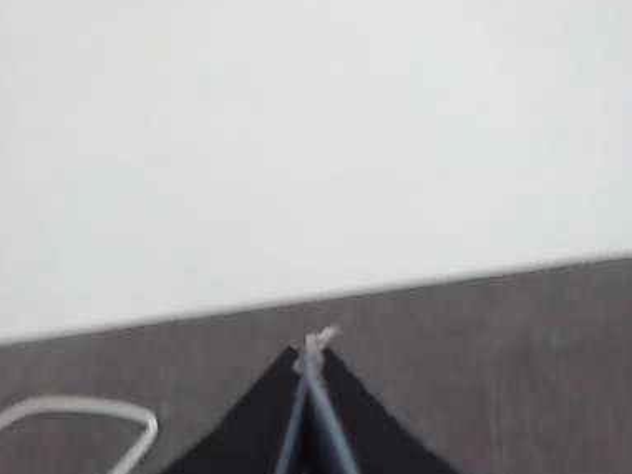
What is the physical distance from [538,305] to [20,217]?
1.822 ft

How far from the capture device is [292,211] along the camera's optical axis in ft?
2.67

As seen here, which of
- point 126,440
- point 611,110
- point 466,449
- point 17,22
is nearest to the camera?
point 466,449

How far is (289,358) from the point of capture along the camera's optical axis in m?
0.12

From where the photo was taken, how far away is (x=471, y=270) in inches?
33.42

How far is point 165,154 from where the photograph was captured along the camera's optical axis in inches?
31.06

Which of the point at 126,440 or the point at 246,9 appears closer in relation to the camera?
the point at 126,440

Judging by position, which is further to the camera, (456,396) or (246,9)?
(246,9)

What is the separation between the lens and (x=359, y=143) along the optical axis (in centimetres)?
79.3

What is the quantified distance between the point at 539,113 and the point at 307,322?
33.2cm

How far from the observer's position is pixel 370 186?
2.656 feet

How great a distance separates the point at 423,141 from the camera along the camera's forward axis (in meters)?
0.80

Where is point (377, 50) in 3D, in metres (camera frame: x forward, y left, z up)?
(0.761, -0.063, 0.192)

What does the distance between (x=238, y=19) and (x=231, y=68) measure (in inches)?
1.96

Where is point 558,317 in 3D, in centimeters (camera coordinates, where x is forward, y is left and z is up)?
(74.4, -24.0, -8.0)

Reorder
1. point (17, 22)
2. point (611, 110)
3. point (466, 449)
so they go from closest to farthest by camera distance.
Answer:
1. point (466, 449)
2. point (17, 22)
3. point (611, 110)

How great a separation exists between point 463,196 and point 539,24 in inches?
7.65

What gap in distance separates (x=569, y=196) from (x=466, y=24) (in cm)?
22.3

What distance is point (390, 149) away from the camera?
0.80 m

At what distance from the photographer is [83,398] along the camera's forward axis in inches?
27.79

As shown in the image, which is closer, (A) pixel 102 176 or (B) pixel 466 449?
(B) pixel 466 449

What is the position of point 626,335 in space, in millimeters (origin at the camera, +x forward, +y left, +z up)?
(694, -286, -91)

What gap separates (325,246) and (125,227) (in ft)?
0.72
